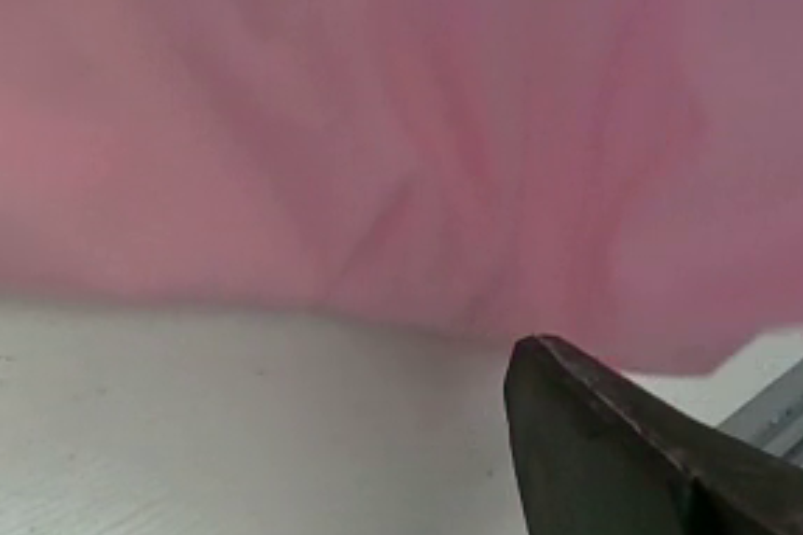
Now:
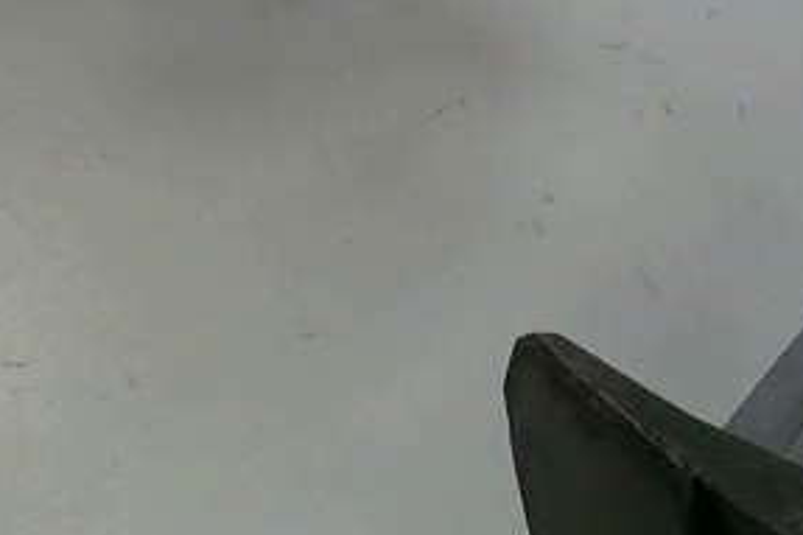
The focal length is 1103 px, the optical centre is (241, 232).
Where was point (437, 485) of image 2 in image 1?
[339, 522]
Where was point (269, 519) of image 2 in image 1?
[189, 527]
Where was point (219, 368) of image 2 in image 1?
[177, 389]
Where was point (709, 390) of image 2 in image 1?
hidden
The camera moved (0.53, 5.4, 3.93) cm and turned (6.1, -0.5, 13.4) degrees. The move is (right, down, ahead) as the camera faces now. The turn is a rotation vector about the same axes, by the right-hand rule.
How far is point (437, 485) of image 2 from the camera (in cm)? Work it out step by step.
Same point in image 1: (339, 522)
Lens distortion: small
With the camera's turn undone = (339, 522) rotated by (-6.1, 0.5, -13.4) degrees = (433, 618)
Disparity in y = 618 − 485 = 133 px
Pixels from centre = 618 − 232 = 386 px
Depth = (focal length × move down − pixels from centre × move ahead) / disparity = (1103 × 5.4 − 386 × 3.93) / 133 = (5956.2 − 1516.98) / 133 = 4439.22 / 133 = 33.4 cm
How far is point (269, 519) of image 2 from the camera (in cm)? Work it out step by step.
Same point in image 1: (189, 527)
Lens distortion: small
With the camera's turn undone = (189, 527) rotated by (-6.1, 0.5, -13.4) degrees = (283, 659)
Disparity in y = 659 − 519 = 140 px
Pixels from centre = 659 − 232 = 427 px
Depth = (focal length × move down − pixels from centre × move ahead) / disparity = (1103 × 5.4 − 427 × 3.93) / 140 = (5956.2 − 1678.11) / 140 = 4278.09 / 140 = 30.6 cm
